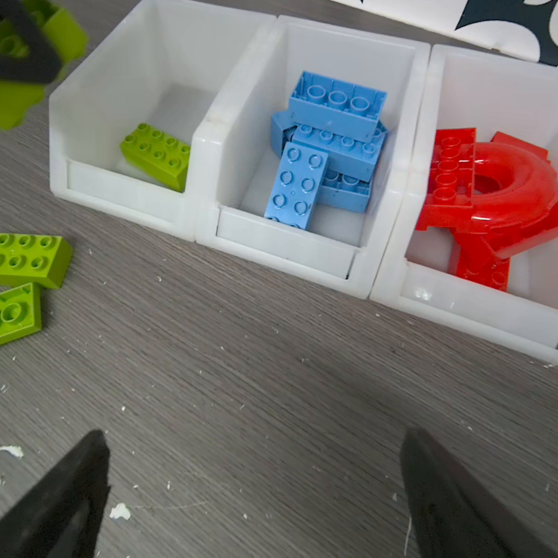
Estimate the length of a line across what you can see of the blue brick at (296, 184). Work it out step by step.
Real size ≈ 3.1 cm
Opposite edges: (276, 179), (318, 191)
Size in pixels = √((318 − 276)² + (191 − 179)²) = 44 px
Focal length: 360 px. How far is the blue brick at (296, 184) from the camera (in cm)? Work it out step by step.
Distance = focal length × real size ÷ size in pixels = 360 × 3.1 ÷ 44 = 25.4 cm
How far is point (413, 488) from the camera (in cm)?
9.1
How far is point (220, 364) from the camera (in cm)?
23.0
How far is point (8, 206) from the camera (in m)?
0.30
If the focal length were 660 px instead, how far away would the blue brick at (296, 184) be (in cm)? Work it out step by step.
Distance = focal length × real size ÷ size in pixels = 660 × 3.1 ÷ 44 = 46.5 cm
